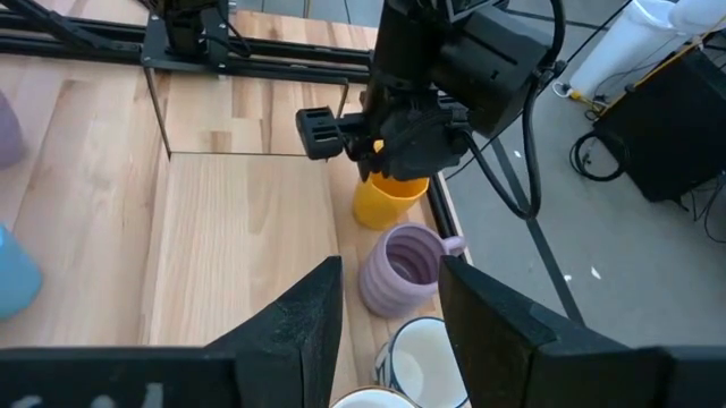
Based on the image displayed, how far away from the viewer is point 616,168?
6.868ft

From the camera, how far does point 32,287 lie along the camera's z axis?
1.216 feet

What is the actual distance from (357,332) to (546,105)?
7.765 feet

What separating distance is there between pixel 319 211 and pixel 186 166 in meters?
0.173

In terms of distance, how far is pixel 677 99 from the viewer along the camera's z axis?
1.833 m

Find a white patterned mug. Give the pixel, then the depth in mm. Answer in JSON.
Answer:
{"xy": [425, 351], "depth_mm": 397}

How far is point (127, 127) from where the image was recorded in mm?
516

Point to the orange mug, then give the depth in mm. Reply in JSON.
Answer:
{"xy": [390, 203], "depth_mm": 460}

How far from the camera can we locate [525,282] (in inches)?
61.96

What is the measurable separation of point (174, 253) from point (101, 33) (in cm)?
42.3

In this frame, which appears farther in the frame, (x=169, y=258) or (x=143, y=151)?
(x=143, y=151)

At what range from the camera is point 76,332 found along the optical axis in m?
0.374

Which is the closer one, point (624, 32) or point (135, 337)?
point (135, 337)

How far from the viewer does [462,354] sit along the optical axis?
8.8cm

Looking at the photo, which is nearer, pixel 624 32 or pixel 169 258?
pixel 169 258

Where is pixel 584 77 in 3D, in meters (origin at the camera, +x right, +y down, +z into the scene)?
(1.503, -0.864, 2.429)

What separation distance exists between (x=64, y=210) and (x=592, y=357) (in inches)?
21.48

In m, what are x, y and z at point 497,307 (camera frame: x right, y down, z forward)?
(0.027, 0.020, 0.072)

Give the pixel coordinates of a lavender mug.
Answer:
(399,270)

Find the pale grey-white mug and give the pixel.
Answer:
(365, 399)

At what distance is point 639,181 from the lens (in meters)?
2.063
